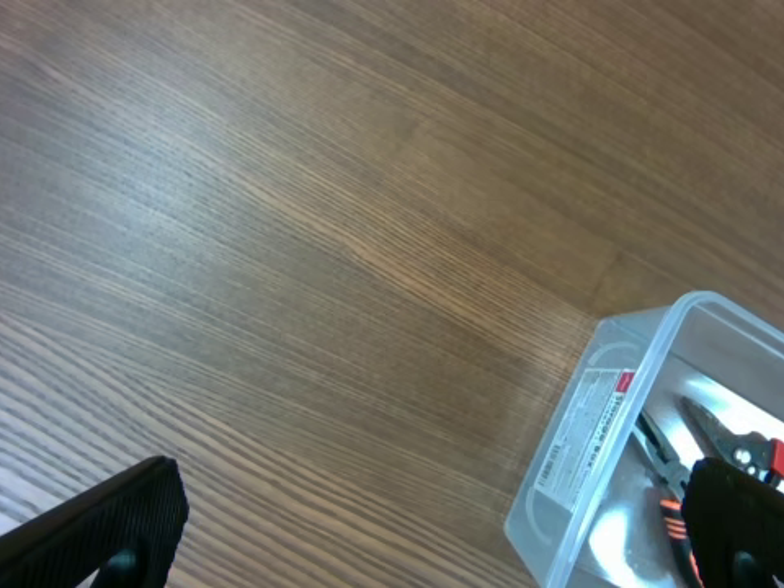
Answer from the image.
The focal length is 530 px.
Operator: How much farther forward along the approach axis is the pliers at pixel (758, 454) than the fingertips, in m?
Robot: Approx. 0.211 meters.
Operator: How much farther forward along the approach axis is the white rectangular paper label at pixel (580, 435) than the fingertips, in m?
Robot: Approx. 0.158 meters.
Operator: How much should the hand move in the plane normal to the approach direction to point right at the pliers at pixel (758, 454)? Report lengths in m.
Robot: 0.224 meters to the right, 0.190 meters down.
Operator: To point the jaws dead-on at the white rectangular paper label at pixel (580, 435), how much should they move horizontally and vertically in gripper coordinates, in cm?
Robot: 7.9 centimeters to the right, 12.6 centimeters down.
